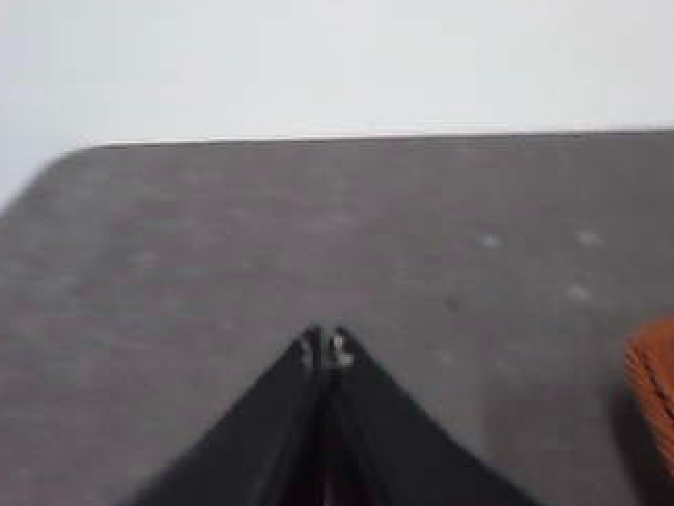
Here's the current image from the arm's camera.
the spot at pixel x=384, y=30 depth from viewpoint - 761 millimeters
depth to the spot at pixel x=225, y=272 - 622 millimeters
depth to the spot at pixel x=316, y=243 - 650 millimeters
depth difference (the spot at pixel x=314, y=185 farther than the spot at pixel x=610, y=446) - 278 millimeters
